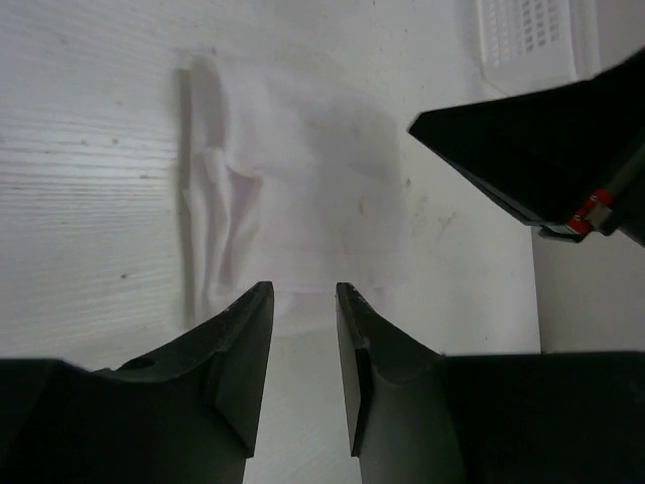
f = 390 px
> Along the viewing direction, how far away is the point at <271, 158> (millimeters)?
about 245 mm
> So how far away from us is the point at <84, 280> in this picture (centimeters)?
about 16.8 cm
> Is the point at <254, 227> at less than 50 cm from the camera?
yes
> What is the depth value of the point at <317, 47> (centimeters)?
about 28.3 cm
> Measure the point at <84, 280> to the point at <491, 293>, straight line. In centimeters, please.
about 46.6 cm
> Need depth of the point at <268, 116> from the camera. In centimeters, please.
about 24.4 cm
